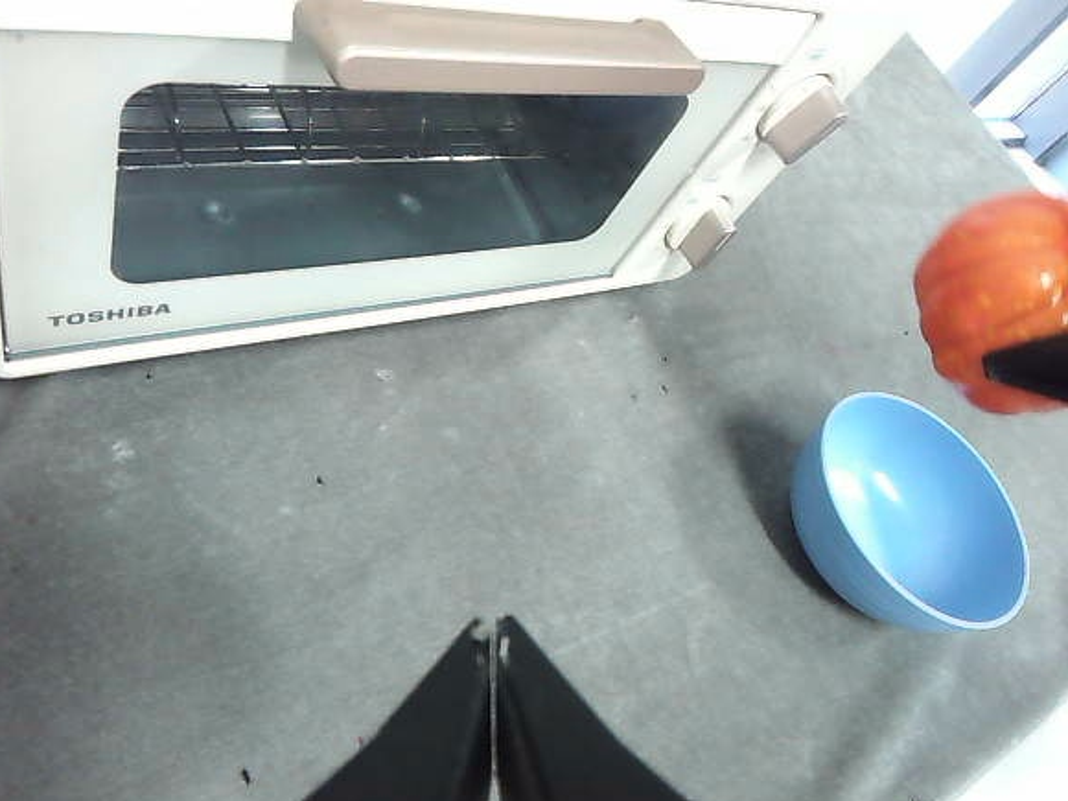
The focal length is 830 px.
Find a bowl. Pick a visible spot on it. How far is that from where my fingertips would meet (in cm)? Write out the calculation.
Where the fingertips would meet: pixel (493, 611), depth ≈ 13.3 cm
Bowl: pixel (908, 525), depth ≈ 49.7 cm
Forward = object depth - fingertip depth = 49.7 - 13.3 = 36.4 cm
Right of the fingertips ≈ 24.5 cm
Down from the fingertips ≈ 2.2 cm
Distance = sqrt(forward^2 + right^2 + down^2) = sqrt(36.4^2 + 24.5^2 + 2.2^2) = 43.9 cm
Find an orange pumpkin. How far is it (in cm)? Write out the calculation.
Position in the image: (993, 275)
Edge pixels: (991, 199), (991, 409)
Span in the image = 409 - 199 = 210 px
Actual span ≈ 7.8 cm
Depth = focal length * actual span / span in the image = 830 * 7.8 / 210 = 30.8 cm
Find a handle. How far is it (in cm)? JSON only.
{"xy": [389, 46], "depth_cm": 22.2}
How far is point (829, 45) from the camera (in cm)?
35.2
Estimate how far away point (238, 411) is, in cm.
36.8
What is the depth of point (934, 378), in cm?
61.1
